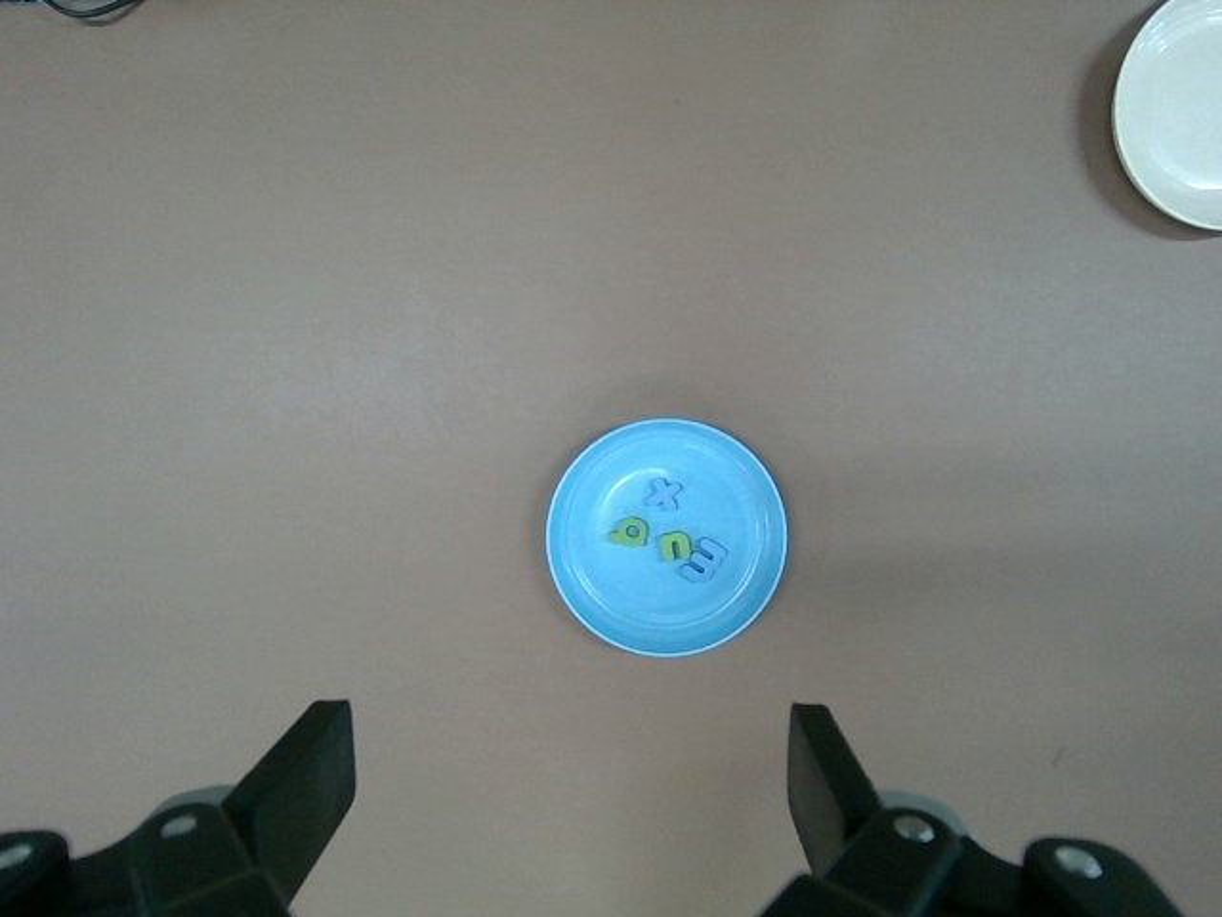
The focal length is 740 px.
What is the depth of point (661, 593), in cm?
63.9
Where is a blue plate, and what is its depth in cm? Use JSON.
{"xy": [669, 535], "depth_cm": 63.3}
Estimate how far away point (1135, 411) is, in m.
0.629
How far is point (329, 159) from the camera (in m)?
0.622
